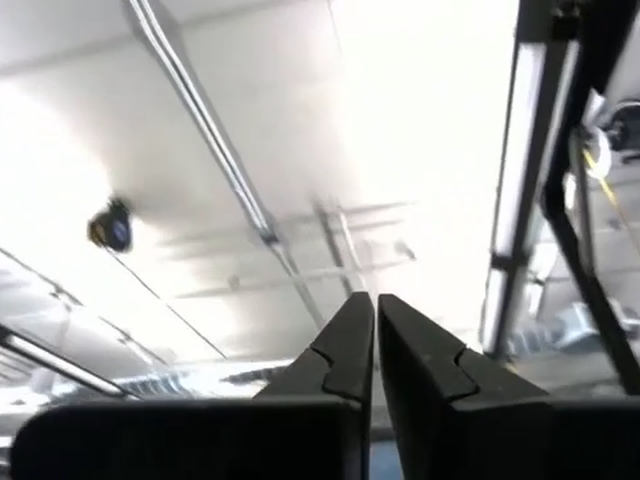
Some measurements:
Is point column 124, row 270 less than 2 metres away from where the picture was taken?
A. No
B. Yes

A

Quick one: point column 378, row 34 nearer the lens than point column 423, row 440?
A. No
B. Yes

A

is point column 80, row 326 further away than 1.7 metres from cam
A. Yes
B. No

A

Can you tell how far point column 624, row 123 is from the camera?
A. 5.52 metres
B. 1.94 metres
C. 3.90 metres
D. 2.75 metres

D

